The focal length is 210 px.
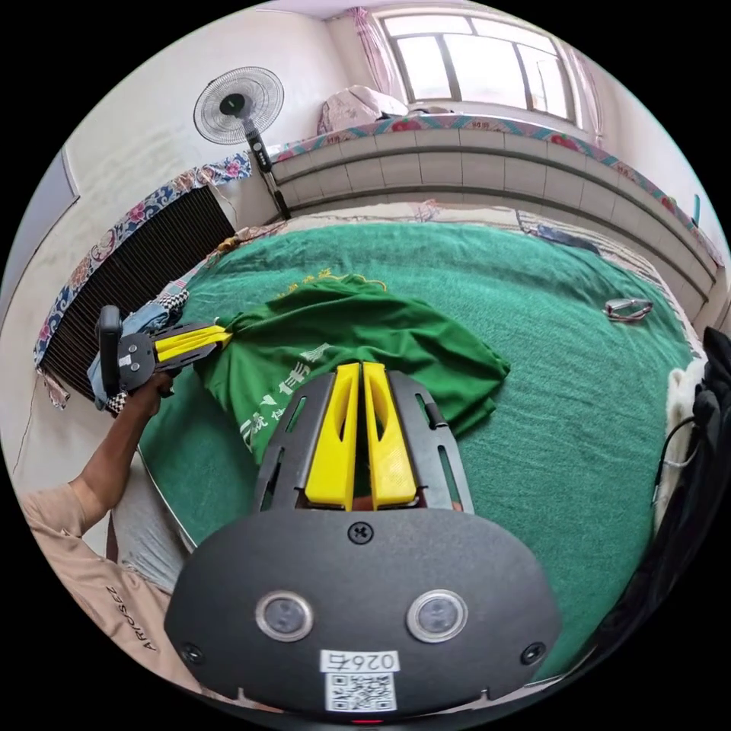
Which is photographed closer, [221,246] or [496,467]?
[496,467]

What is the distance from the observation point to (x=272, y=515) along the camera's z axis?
0.046 meters

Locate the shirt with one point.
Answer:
(343, 336)

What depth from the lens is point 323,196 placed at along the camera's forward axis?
127.7 centimetres

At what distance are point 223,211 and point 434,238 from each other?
4.816ft

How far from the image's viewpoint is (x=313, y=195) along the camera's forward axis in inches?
50.52

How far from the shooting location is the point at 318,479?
0.064 meters

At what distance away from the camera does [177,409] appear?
13.08 inches

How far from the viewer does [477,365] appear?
0.229 meters

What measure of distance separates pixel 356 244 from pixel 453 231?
9.41 inches

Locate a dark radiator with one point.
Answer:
(145, 266)

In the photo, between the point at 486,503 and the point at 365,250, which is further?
the point at 365,250

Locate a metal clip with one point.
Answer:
[628,309]

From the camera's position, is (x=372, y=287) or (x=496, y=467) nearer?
(x=496, y=467)

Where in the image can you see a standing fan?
[238,103]

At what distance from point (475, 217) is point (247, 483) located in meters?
0.810

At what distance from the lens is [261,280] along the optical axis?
54.4cm

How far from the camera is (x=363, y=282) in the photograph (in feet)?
1.291

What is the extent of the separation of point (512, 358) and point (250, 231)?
1187 millimetres

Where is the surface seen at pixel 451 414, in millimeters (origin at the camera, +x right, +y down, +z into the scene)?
(89, 46, 209)

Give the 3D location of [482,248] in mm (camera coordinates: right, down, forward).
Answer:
(245, -255, 371)
